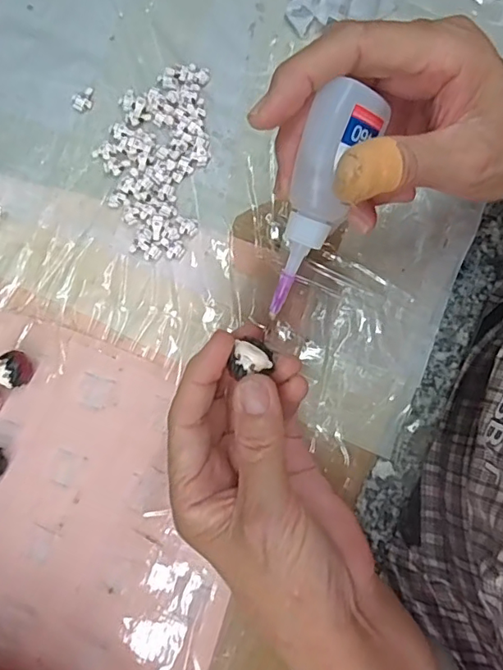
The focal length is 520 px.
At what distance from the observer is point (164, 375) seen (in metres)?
0.310

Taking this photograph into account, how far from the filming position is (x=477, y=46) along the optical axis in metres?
0.176

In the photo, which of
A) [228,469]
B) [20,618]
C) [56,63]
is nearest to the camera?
[228,469]

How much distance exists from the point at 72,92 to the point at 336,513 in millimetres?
302

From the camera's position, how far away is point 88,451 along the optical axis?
0.310 meters

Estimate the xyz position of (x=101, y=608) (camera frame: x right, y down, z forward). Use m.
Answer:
(-0.081, 0.145, 0.300)

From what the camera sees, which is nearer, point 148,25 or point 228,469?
point 228,469

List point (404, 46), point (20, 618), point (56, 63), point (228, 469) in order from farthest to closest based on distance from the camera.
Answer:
point (56, 63) → point (20, 618) → point (228, 469) → point (404, 46)

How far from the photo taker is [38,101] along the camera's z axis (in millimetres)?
334

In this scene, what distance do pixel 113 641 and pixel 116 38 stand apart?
0.367 m

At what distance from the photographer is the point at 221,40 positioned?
0.339 meters

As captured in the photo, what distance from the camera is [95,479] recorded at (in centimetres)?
30.7

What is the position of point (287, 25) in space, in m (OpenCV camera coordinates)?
(0.024, -0.208, 0.331)

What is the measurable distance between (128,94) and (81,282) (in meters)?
0.127

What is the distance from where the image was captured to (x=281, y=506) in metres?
0.210

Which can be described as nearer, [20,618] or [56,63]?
[20,618]

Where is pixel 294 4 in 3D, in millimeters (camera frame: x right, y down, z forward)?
(28, -220, 325)

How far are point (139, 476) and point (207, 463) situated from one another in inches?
3.35

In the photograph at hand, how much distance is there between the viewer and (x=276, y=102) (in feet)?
0.572

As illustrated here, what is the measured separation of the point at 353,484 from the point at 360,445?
2.2cm

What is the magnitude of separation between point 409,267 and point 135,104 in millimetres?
201

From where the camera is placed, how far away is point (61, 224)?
324 mm

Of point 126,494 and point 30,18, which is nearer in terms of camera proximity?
point 126,494
